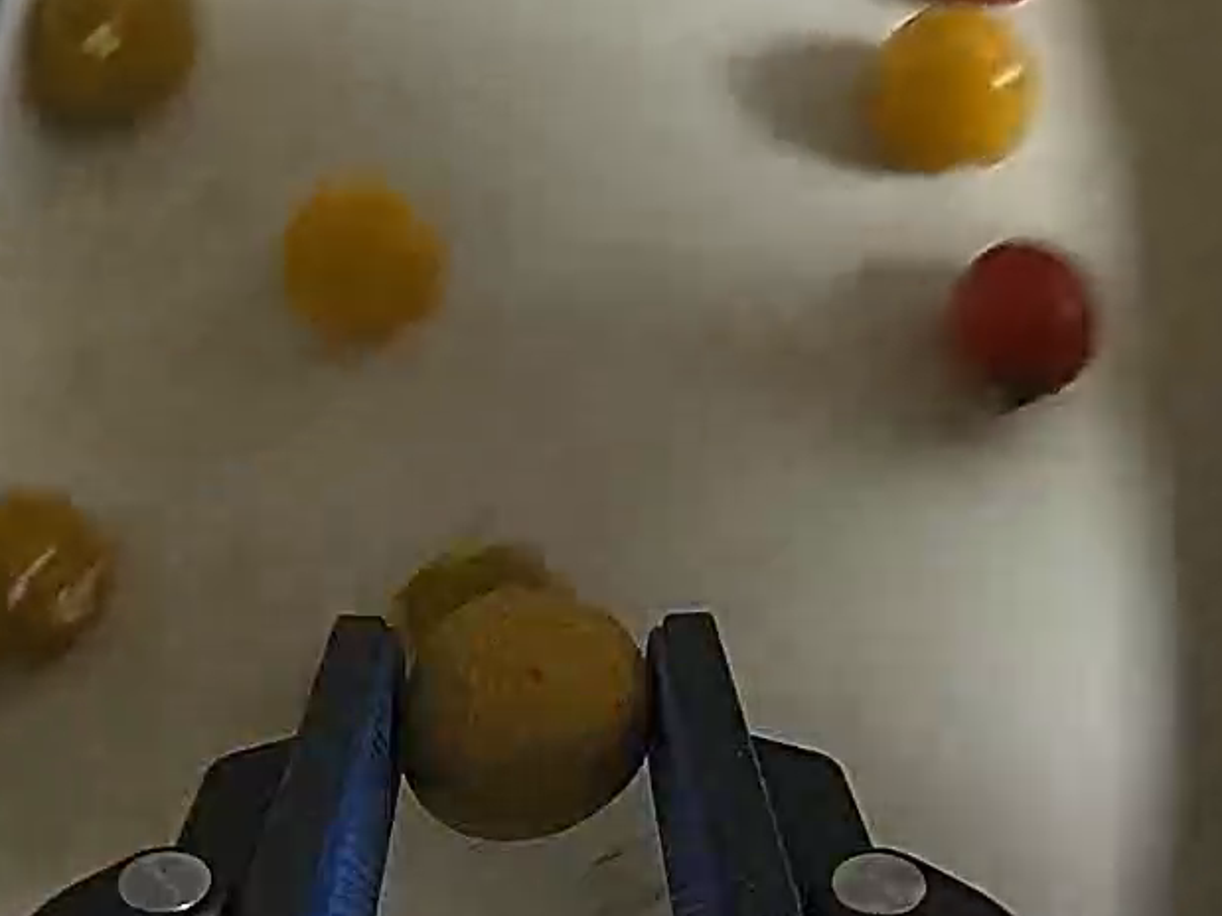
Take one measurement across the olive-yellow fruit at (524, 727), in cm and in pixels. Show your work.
True size ~ 2.5 cm
Opposite edges: (524, 585), (524, 838)
Size in pixels = 838 - 585 = 253 px
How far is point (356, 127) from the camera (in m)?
0.182
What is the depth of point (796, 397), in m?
0.169
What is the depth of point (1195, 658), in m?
0.156
